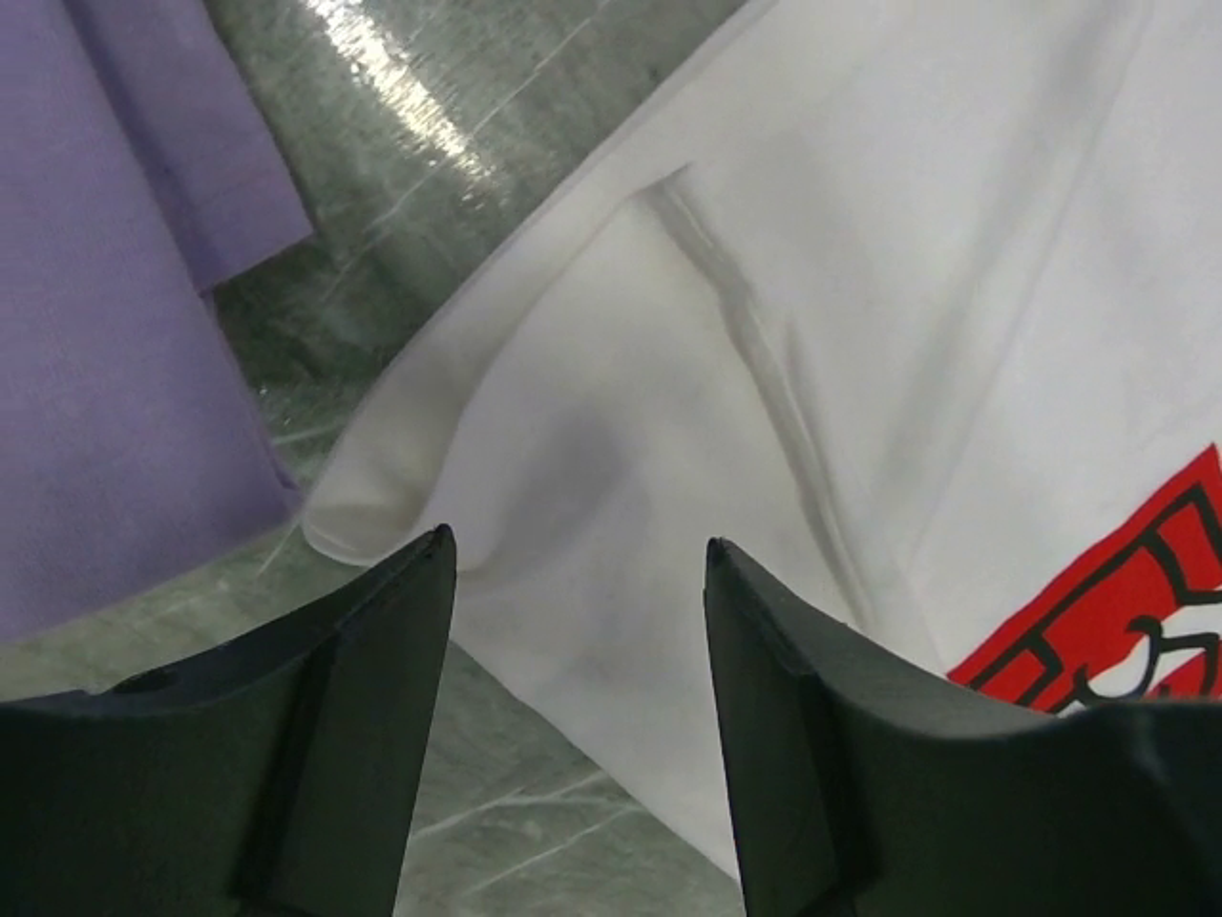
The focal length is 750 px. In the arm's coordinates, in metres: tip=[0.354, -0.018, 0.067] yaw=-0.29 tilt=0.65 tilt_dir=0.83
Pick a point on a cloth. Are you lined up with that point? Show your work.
Cloth: at (146, 190)
Where the gripper would land if lowered vertically: (522, 468)
Offset right in the image: about -0.065 m
Offset up in the image: about 0.067 m
Image right, in the arm's axes = (cos(yaw), sin(yaw)) = (cos(-0.29), sin(-0.29)) = (0.958, -0.286)
Image up, in the arm's axes = (-sin(yaw), cos(yaw)) = (0.286, 0.958)
Move = offset right * image right + offset up * image up = -0.065 * (0.958, -0.286) + 0.067 * (0.286, 0.958) = (-0.043, 0.083) m
New position = tip + move = (0.354, -0.018) + (-0.043, 0.083) = (0.311, 0.065) m
Distance to move = sqrt((-0.043)^2 + 0.083^2) = 0.093 m
Lined up (within 0.02 m)? 0.093 >= 0.02, so no
